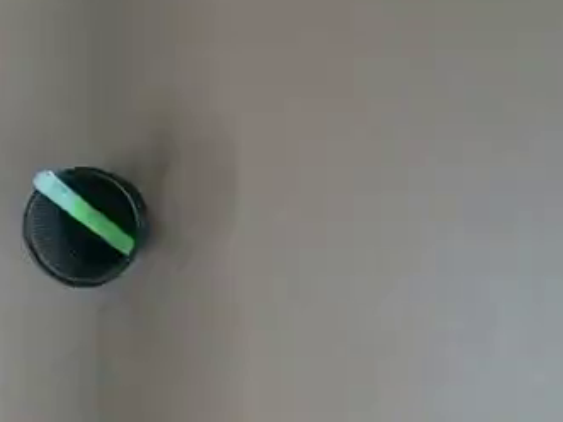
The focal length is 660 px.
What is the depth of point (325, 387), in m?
0.591
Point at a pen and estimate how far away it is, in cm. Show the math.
Pixel: (85, 210)
Endpoints: (38, 176), (131, 250)
Span in the image = √((131 − 38)² + (250 − 176)²) = 119 px
Physical span ≈ 9.1 cm
Depth = focal length × physical span / span in the image = 660 × 9.1 / 119 = 50.5 cm
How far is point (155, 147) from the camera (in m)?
0.579
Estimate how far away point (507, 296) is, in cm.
57.7
